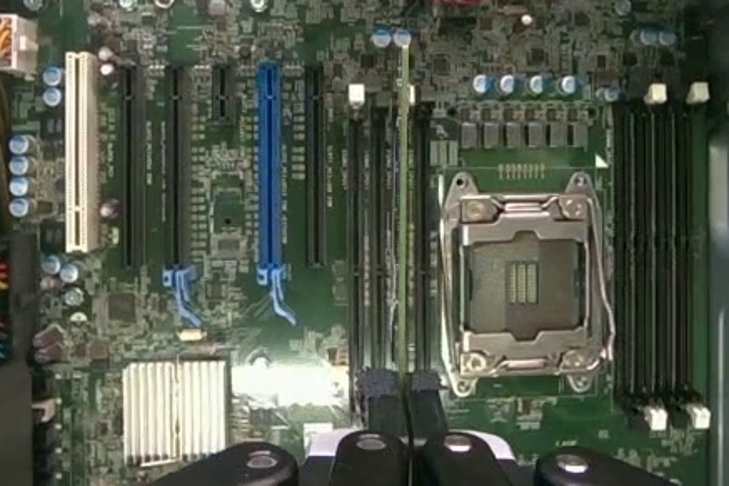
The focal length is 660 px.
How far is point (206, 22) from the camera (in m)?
0.298
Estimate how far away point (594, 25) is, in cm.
31.0
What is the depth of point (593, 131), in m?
0.309
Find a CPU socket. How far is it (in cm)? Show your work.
Pixel: (526, 309)
Edges: (522, 195), (529, 375)
Apparent span = √((529 - 522)² + (375 - 195)²) = 180 px
Physical span ≈ 8.3 cm
Depth = focal length · physical span / apparent span = 660 · 8.3 / 180 = 30.4 cm
